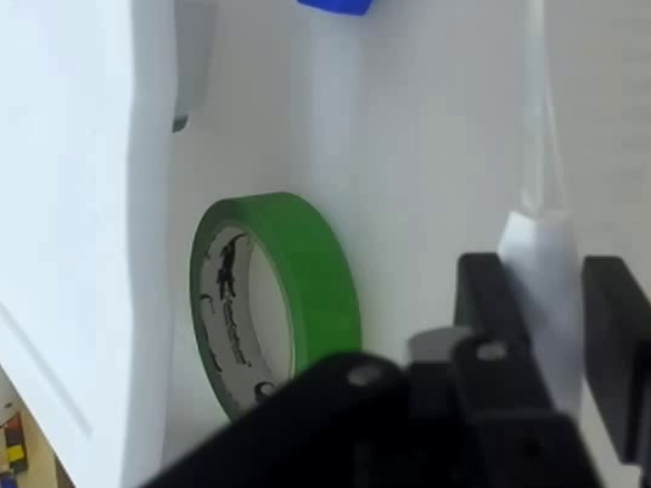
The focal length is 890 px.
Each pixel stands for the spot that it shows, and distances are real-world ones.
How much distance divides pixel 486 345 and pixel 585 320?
0.151ft

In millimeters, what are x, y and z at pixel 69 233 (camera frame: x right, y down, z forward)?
(-104, -5, 375)

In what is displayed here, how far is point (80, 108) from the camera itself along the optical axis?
34.6 cm

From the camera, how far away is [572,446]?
0.321 ft

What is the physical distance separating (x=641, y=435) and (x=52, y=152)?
1.026 feet

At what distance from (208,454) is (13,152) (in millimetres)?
397

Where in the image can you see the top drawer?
(645, 45)

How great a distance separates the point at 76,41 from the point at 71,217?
0.072 meters

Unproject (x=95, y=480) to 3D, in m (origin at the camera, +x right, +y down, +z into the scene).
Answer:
(-0.090, 0.093, 0.363)

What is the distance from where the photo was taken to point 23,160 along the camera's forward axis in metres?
0.450

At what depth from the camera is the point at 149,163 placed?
313mm

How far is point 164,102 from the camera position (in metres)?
0.309

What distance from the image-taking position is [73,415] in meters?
0.386

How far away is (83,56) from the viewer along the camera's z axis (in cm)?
33.8

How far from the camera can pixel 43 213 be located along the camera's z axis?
1.374 ft
